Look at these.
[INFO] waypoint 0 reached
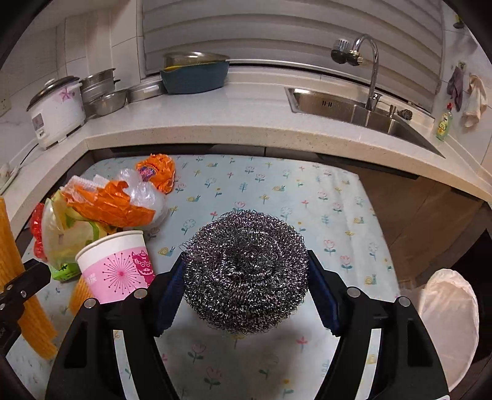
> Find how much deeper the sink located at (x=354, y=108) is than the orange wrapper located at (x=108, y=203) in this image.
About 51.6 cm.
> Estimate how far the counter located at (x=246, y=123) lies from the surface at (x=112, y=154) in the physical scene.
About 36.7 cm.
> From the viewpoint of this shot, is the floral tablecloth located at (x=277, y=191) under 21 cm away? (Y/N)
N.
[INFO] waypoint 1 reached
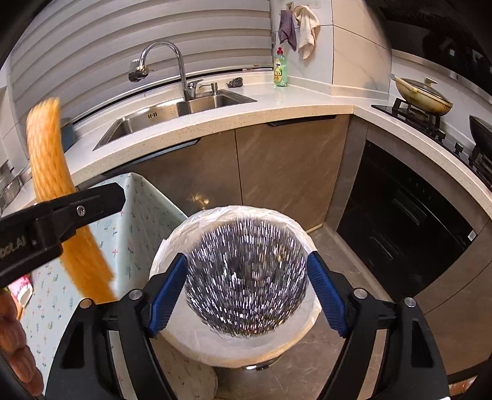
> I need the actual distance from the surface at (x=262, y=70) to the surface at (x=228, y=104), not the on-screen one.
About 45.0 cm.
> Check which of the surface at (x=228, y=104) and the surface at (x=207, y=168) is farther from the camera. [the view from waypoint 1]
The surface at (x=228, y=104).
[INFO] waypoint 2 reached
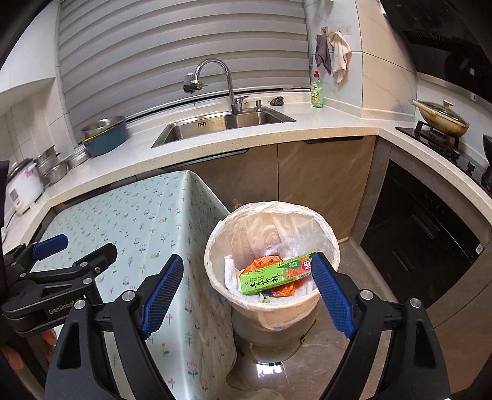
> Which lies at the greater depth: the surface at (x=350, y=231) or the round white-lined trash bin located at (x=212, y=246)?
The surface at (x=350, y=231).
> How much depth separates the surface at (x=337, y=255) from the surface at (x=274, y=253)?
About 19.6 cm.
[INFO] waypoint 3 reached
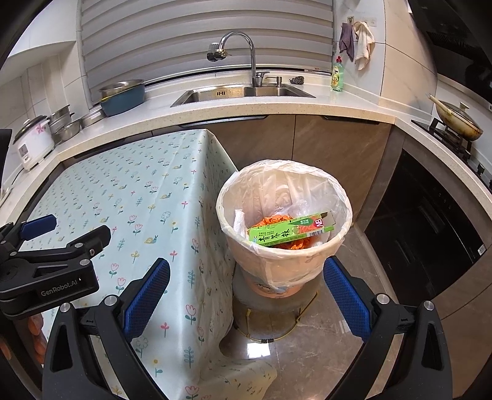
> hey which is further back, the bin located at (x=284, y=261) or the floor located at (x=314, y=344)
The floor.
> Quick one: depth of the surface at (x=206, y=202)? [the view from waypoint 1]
About 64.0 cm.
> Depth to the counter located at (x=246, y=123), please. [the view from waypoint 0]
About 34.0 cm.
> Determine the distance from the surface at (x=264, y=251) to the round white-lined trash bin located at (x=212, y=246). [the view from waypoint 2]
About 18.4 cm.
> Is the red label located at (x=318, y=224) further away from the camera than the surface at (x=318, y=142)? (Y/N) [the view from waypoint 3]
N.
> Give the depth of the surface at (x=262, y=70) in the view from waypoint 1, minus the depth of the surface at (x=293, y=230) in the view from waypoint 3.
57.7 cm.
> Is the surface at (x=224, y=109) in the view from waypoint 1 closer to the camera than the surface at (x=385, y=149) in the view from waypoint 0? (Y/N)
N.
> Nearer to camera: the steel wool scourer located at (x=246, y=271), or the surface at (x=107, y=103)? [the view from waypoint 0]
The steel wool scourer located at (x=246, y=271).
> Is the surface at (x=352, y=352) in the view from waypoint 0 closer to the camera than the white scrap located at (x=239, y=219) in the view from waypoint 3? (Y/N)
Y.
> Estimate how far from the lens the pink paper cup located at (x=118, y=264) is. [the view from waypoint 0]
About 14.6 cm.
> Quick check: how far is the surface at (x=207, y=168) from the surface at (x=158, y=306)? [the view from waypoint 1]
About 52.1 cm.
